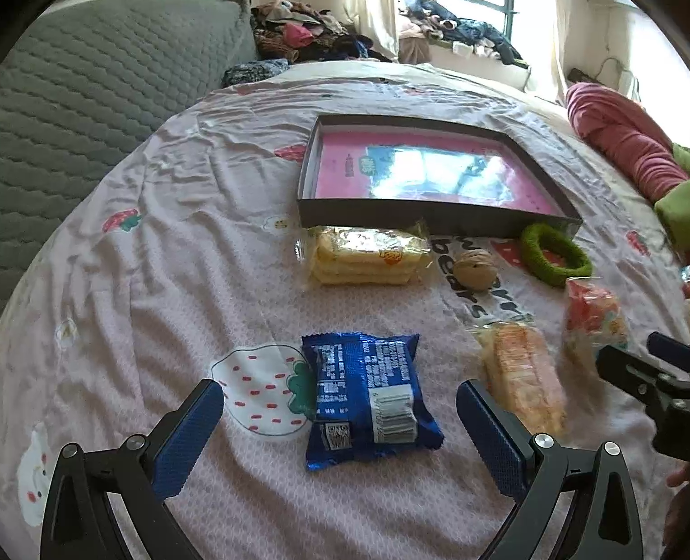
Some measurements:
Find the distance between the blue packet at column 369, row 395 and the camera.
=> 13 cm
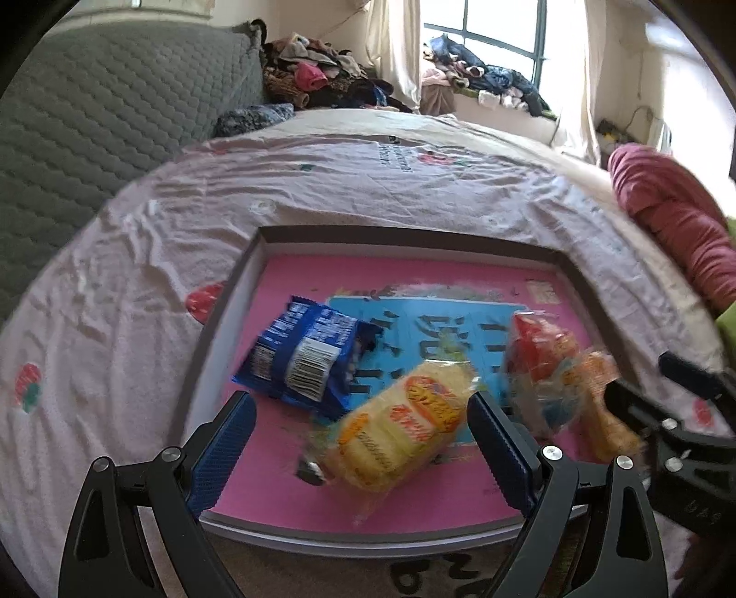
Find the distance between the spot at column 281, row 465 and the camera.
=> 13 cm
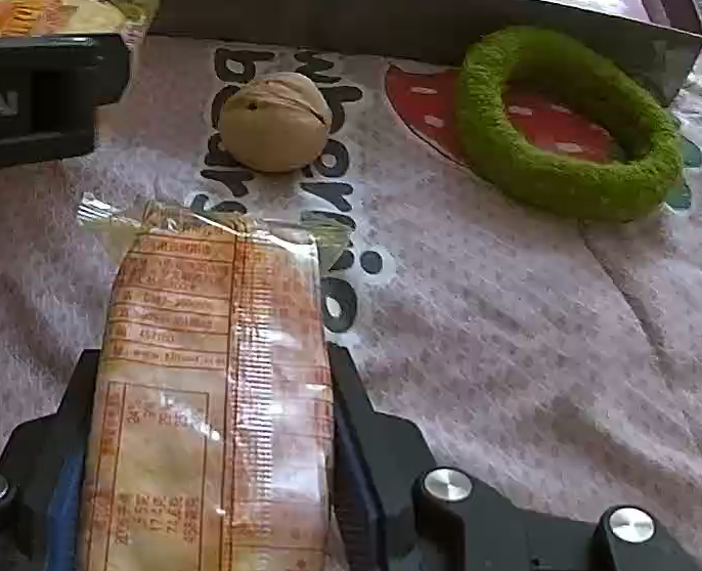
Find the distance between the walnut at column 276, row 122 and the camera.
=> 18 cm
